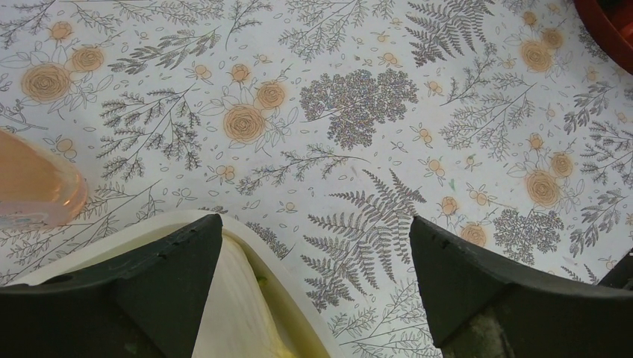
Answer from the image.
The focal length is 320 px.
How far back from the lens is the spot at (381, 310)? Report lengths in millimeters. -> It's about 289 millimeters away.
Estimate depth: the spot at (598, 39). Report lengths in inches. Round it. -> The camera is 16 inches from the spot at (598, 39).
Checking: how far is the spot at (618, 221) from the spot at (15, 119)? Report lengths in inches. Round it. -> About 24 inches, straight-line.
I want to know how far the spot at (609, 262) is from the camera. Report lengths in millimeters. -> It's 339 millimeters away.
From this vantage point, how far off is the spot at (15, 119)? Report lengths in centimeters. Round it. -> Depth: 28 centimeters.
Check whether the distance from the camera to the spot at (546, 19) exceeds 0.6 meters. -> No.
